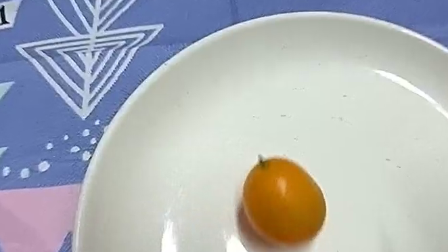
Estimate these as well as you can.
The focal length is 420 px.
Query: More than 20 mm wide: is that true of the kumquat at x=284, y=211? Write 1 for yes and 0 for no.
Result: 1
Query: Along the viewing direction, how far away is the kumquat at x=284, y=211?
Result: 16.6 cm
